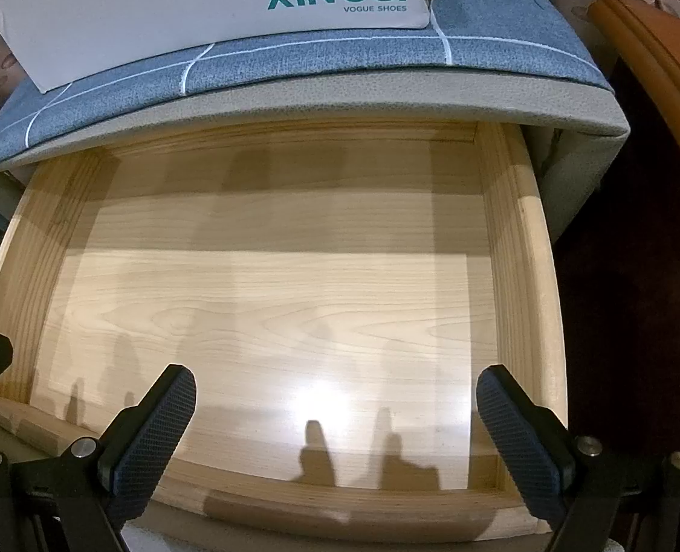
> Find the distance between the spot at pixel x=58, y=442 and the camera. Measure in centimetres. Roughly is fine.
The picture puts the spot at pixel x=58, y=442 at a depth of 16 cm.
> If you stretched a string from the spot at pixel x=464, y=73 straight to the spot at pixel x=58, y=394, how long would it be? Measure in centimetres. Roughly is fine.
The direct distance between the spot at pixel x=464, y=73 and the spot at pixel x=58, y=394 works out to 37 cm.
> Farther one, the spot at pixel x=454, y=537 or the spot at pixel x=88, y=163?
Measured from the camera, the farther of the spot at pixel x=454, y=537 and the spot at pixel x=88, y=163 is the spot at pixel x=88, y=163.
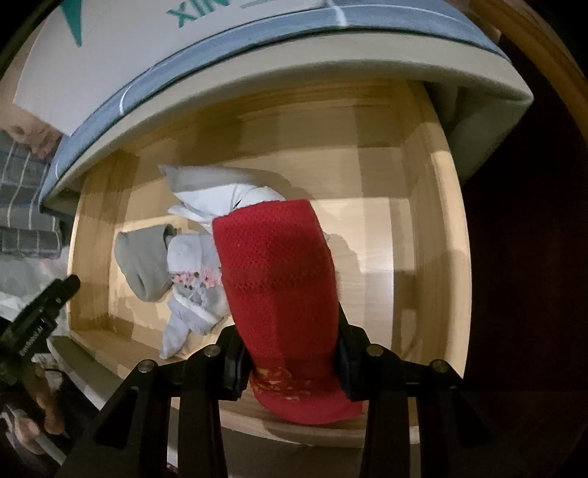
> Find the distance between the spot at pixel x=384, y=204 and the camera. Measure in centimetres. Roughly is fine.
The picture puts the spot at pixel x=384, y=204 at a depth of 18 cm.
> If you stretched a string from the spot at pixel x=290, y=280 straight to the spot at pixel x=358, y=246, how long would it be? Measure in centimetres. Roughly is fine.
The direct distance between the spot at pixel x=290, y=280 and the spot at pixel x=358, y=246 works out to 12 cm.
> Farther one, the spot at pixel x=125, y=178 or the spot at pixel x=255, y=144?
Measured from the camera, the farther of the spot at pixel x=125, y=178 and the spot at pixel x=255, y=144 is the spot at pixel x=125, y=178.
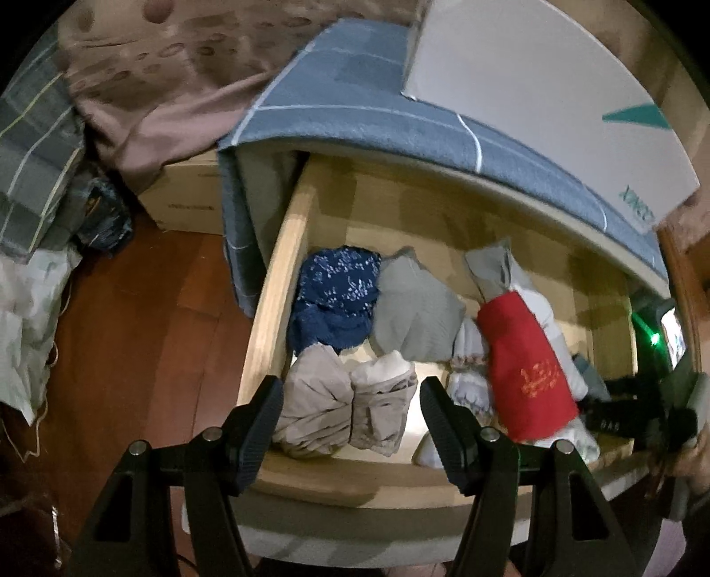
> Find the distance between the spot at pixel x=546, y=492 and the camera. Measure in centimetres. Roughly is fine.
The picture puts the spot at pixel x=546, y=492 at a depth of 5 cm.
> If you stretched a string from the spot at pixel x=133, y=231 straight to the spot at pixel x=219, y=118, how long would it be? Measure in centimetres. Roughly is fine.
The direct distance between the spot at pixel x=133, y=231 and the spot at pixel x=219, y=118 works out to 43 cm.
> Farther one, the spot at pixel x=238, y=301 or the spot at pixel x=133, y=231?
Measured from the camera, the farther of the spot at pixel x=238, y=301 and the spot at pixel x=133, y=231 is the spot at pixel x=133, y=231.
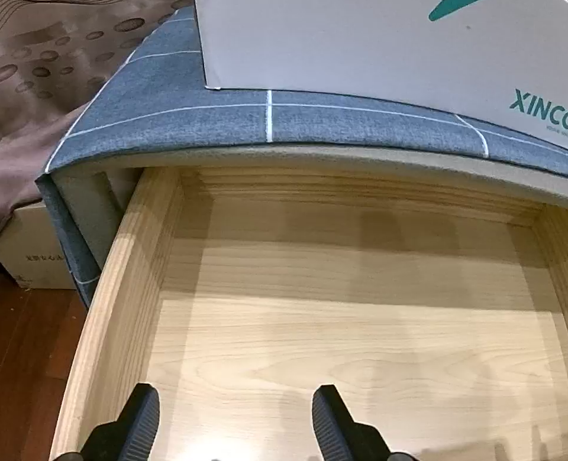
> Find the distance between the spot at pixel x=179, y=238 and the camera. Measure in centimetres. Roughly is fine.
The picture puts the spot at pixel x=179, y=238 at a depth of 32 cm.
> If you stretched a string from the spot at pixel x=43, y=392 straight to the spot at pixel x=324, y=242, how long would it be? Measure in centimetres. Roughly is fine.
The direct distance between the spot at pixel x=43, y=392 and the spot at pixel x=324, y=242 works out to 55 cm.
